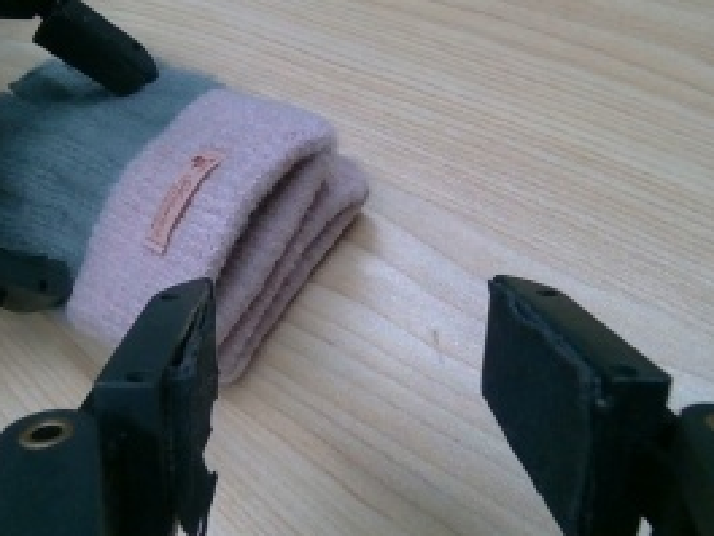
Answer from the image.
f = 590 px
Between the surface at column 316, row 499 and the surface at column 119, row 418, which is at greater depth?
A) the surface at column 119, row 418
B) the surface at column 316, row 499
B)
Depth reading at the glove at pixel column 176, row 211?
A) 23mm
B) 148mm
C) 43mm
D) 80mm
B)
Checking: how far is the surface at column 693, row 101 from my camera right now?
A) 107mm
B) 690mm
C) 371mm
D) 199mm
D)
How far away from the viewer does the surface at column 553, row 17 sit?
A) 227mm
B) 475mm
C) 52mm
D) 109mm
A)
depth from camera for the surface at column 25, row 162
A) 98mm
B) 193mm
B)
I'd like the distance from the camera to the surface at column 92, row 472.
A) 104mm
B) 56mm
B)
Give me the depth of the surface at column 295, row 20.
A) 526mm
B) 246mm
B)
